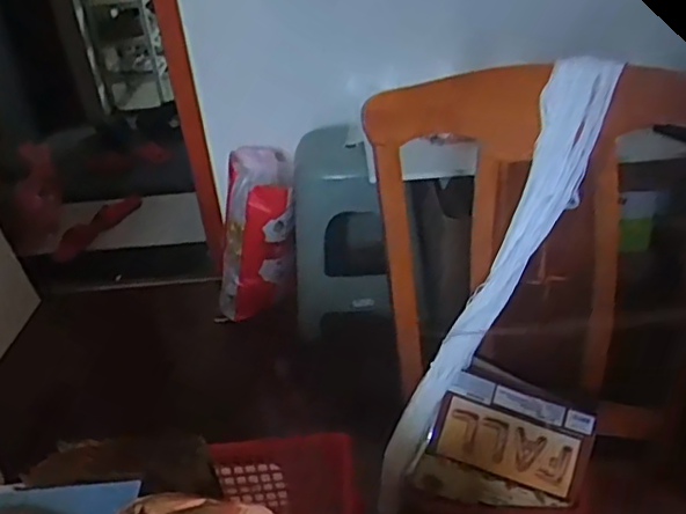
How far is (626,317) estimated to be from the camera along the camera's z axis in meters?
1.465

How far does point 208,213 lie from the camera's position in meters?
2.575

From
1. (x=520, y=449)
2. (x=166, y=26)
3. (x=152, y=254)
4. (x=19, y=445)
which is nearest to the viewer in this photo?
(x=520, y=449)

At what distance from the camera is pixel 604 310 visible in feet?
3.694

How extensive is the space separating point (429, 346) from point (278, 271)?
0.571 metres

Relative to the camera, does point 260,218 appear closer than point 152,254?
Yes

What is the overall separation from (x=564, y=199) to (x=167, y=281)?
1970mm

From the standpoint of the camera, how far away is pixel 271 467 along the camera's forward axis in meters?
1.056

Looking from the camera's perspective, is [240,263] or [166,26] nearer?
[166,26]

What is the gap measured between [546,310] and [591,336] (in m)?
0.132

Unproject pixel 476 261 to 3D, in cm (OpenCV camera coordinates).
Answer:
(20.4, 0.6, 106.6)

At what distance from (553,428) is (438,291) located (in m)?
1.106

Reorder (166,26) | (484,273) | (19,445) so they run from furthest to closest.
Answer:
(166,26), (19,445), (484,273)

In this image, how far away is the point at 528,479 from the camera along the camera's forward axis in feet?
3.055

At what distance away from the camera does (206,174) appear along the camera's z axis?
7.592ft

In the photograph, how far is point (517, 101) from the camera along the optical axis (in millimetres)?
1046

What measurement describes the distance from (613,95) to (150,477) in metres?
0.799

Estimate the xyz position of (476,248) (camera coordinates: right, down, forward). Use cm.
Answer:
(20.1, -1.3, 105.5)

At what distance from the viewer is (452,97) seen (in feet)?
3.252

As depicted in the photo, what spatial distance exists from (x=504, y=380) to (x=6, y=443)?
1099 mm

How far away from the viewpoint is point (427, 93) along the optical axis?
0.969 m

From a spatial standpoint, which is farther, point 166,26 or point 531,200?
point 166,26

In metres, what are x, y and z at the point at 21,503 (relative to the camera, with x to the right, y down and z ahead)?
(-0.285, 0.218, 0.622)
